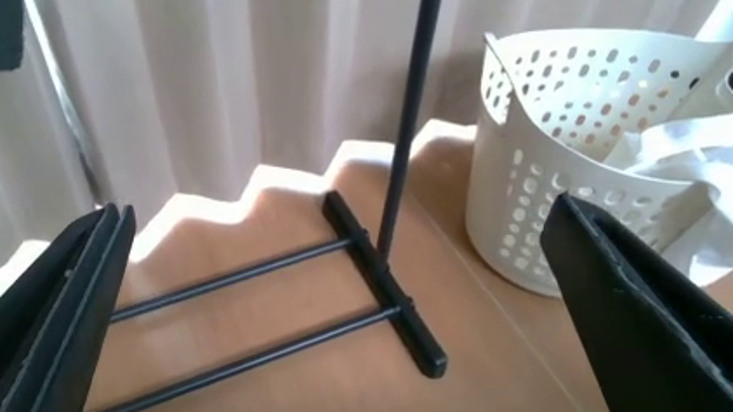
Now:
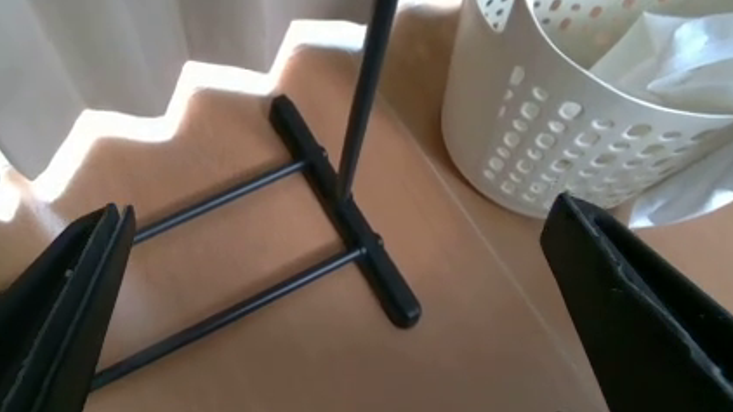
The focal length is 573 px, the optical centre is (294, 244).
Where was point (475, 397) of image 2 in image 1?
out of view
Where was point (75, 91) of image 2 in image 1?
[173, 178]
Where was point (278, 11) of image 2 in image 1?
[334, 127]
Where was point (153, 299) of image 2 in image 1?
[216, 339]
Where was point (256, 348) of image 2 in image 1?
[301, 384]
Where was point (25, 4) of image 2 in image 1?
[153, 101]
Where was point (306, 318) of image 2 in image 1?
[346, 363]
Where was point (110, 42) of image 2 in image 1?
[207, 134]
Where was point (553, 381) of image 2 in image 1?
out of view
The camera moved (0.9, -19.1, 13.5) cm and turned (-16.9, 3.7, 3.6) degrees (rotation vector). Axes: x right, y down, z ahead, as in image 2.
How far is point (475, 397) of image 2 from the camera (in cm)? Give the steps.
Same point in image 1: out of view, so can't triangulate
Depth by eye ≈ 75.4 cm
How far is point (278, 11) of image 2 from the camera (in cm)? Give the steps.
Same point in image 1: (334, 127)
Lens distortion: small
Corrected for the turn = (334, 127) rotated by (16.9, -3.7, -3.6) degrees = (285, -67)
Shift in y = -67 - 11 = -78 px
Pixels from centre = -67 - 244 = -311 px
Depth = (focal length · move down - pixels from centre · move ahead) / shift = (573 · (-19.1) - (-311) · 13.5) / (-78) = (-10944.3 - (-4198.5)) / (-78) = -6745.8 / (-78) = 86.5 cm
